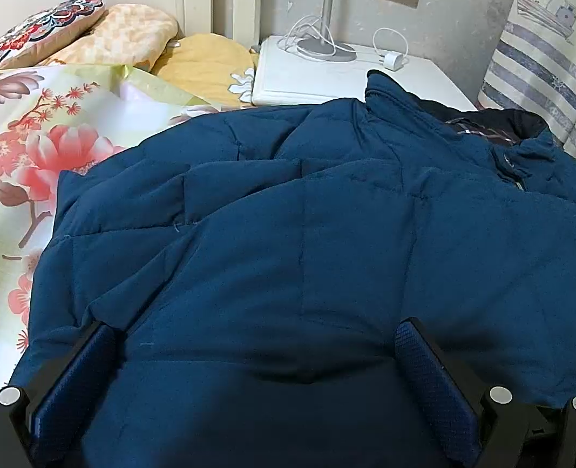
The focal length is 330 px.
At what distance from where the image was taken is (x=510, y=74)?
0.60m

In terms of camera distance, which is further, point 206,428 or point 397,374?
point 397,374

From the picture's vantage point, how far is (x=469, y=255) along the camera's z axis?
131mm

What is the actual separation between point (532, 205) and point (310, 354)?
0.471 ft

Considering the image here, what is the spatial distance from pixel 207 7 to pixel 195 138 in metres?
0.78

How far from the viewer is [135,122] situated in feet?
0.73

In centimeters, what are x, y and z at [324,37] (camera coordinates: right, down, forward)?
(10.9, -52.5, 78.1)

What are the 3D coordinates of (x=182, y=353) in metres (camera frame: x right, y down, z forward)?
(-0.034, 0.039, 0.100)

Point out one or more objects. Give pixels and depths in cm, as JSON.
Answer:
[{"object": "blue jacket", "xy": [335, 255], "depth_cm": 12.3}]

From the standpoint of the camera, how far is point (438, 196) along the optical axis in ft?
0.49

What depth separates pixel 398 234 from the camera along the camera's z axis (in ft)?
0.44

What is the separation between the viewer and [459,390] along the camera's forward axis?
71 mm

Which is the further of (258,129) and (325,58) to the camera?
(325,58)

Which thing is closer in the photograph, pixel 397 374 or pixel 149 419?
pixel 149 419

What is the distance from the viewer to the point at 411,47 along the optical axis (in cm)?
84.1

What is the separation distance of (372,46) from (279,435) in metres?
1.01

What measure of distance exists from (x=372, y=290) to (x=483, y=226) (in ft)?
0.23

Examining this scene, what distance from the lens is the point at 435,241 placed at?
0.14 metres
